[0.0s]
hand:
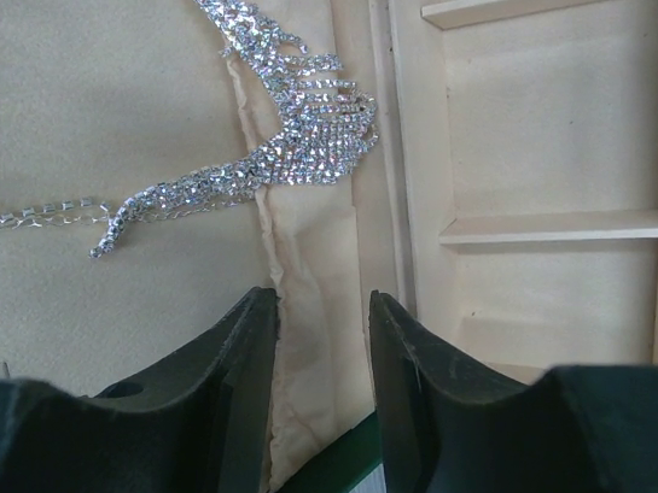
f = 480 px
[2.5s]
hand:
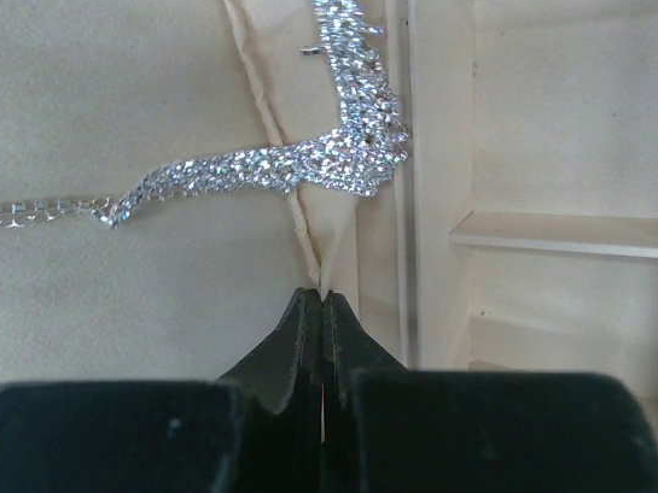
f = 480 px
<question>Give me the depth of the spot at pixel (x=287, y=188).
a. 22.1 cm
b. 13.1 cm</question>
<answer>b</answer>
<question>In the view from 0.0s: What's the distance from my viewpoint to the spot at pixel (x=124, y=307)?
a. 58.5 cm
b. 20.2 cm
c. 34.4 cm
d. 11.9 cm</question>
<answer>d</answer>
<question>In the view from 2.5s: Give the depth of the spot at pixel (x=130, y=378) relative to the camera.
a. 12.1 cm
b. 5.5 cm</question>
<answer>a</answer>
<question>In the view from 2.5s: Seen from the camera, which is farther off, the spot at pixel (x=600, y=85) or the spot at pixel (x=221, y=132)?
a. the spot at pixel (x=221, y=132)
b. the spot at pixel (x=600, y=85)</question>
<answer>b</answer>
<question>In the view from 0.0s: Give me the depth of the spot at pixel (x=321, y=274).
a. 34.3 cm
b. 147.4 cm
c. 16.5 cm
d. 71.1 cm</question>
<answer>c</answer>
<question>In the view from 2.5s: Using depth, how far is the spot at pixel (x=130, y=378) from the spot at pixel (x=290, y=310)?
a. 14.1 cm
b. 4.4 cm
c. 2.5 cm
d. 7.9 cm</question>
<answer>b</answer>
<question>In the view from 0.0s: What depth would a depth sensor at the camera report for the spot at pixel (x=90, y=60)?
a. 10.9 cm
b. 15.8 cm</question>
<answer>a</answer>
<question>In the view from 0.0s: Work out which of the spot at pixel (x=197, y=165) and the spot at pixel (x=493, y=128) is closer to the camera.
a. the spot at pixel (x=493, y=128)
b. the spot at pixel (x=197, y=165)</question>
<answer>b</answer>
